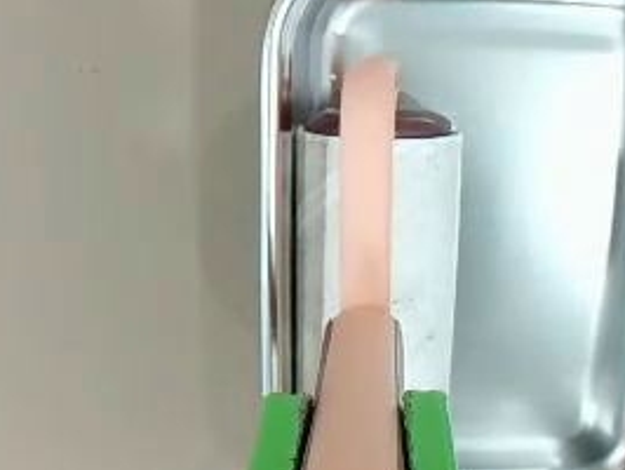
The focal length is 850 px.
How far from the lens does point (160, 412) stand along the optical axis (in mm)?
282

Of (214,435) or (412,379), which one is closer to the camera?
(412,379)

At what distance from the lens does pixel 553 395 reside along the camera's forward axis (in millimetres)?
271

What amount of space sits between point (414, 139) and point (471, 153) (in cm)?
5.3

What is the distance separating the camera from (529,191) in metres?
0.254

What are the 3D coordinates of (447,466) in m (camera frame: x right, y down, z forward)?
(0.020, 0.035, 0.123)

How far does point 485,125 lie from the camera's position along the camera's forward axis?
9.83 inches

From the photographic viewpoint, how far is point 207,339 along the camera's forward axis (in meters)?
0.274

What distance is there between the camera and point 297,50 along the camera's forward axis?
0.204 metres

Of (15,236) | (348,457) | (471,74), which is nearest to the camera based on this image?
(348,457)

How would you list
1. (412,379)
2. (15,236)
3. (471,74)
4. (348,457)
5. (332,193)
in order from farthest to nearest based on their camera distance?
(15,236) > (471,74) > (412,379) > (332,193) > (348,457)

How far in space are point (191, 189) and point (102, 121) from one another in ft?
0.115

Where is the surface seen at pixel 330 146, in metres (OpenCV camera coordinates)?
(0.004, -0.021, 0.201)

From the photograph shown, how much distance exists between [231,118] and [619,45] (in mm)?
119

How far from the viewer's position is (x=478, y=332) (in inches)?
10.49

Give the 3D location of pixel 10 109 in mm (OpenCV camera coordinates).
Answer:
(-96, -40, 258)

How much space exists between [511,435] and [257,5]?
161 millimetres

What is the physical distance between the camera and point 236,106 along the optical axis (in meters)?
0.254

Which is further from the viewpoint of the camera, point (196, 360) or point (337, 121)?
point (196, 360)

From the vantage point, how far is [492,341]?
0.267 metres

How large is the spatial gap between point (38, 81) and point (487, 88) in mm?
138

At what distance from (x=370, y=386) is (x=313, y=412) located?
0.035ft

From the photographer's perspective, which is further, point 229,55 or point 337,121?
point 229,55
